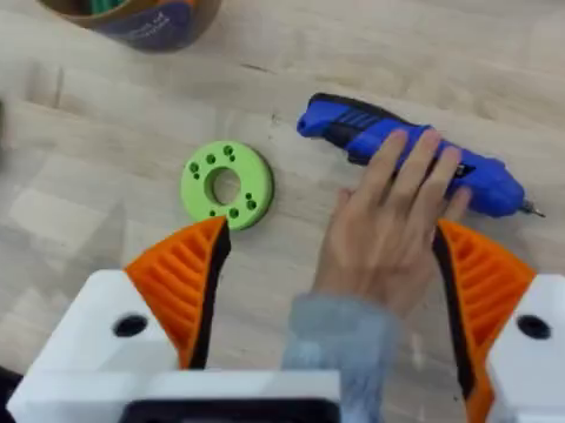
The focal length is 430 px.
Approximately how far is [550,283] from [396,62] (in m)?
0.324

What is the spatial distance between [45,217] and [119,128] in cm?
13.4

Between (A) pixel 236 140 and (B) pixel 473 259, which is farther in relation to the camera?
(A) pixel 236 140

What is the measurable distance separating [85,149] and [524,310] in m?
0.463

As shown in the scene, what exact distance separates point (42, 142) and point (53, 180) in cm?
4.2

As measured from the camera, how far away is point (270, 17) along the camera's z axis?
425 mm

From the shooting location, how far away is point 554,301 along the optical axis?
130 millimetres

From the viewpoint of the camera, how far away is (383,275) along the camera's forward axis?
12.94 inches

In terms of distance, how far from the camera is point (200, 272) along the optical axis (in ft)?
0.543

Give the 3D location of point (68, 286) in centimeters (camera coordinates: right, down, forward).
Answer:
(-23.8, 8.4, 50.6)

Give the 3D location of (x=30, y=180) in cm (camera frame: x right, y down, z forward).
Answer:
(-27.5, -3.5, 49.8)

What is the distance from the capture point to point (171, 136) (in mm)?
460

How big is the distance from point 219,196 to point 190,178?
3.6cm

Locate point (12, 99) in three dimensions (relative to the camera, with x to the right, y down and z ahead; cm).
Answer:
(-28.9, -12.1, 48.8)

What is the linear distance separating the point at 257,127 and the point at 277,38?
90 mm

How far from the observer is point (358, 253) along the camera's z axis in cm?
32.8

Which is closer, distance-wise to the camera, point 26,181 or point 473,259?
point 473,259

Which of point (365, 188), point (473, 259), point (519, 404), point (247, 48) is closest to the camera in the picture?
point (519, 404)

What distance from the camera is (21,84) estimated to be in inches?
19.03

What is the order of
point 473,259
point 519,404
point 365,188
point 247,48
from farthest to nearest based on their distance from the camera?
point 247,48
point 365,188
point 473,259
point 519,404

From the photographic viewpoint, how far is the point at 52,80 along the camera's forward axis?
47.6 cm

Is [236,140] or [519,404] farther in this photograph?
[236,140]

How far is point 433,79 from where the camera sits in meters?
0.408
